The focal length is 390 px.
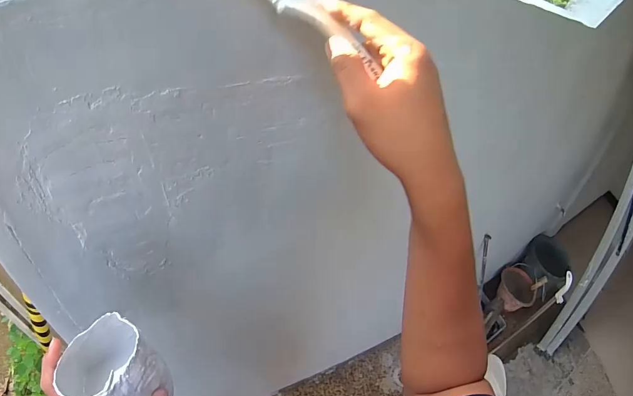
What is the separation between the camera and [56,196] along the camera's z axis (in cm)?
35.5

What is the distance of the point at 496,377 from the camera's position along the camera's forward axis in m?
1.612

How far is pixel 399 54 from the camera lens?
0.812 feet

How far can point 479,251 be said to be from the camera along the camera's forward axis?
1364 millimetres

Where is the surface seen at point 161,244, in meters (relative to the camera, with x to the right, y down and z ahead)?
(-0.217, 0.065, 0.509)

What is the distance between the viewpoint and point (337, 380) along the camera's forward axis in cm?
153.5

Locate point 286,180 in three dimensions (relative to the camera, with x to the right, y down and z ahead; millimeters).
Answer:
(-45, -26, 574)

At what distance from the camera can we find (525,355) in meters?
1.765

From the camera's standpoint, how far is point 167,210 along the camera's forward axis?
0.474 m

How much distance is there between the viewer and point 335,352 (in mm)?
1516

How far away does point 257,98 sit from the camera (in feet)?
1.420
